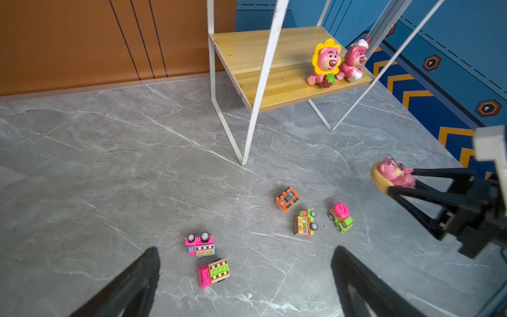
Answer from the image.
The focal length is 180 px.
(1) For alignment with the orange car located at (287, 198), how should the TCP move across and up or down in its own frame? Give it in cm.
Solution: Move 8.5 cm right and 14.3 cm down.
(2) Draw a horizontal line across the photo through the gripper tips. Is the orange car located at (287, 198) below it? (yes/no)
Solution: No.
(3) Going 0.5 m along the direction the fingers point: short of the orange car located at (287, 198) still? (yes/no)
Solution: No
